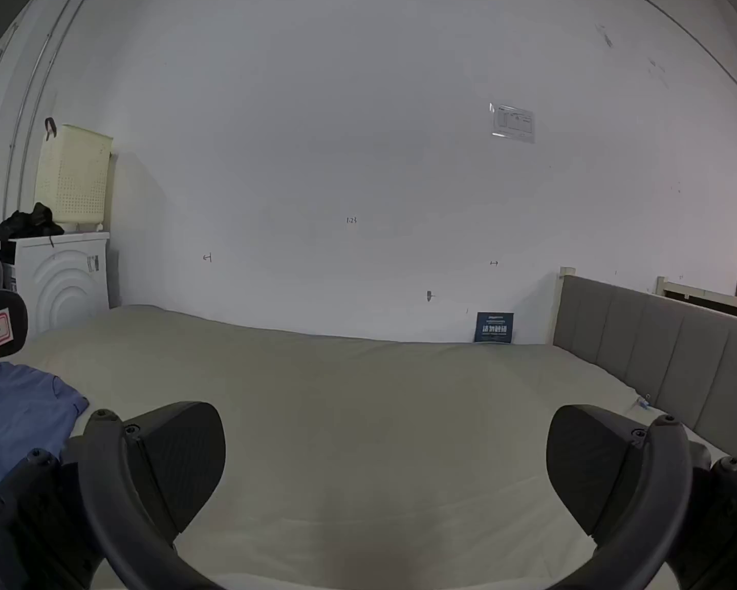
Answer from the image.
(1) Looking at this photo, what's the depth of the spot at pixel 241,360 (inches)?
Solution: 33.0in
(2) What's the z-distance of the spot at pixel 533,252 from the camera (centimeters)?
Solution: 111.3cm
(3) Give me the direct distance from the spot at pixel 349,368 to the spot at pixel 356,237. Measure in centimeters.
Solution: 51.8cm
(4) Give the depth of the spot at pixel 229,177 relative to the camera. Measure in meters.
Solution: 1.098m
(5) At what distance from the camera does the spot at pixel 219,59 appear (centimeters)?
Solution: 98.0cm
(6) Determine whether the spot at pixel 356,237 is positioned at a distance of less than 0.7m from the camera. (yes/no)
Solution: no
